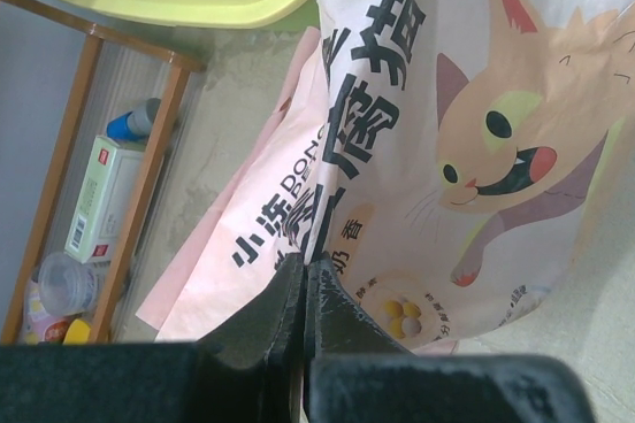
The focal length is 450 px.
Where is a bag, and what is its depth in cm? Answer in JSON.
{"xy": [449, 147], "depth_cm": 16.2}
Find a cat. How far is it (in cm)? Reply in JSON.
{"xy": [523, 128], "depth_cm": 16.3}
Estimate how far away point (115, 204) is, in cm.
39.5
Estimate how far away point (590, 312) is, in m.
0.23
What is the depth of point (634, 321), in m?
0.23
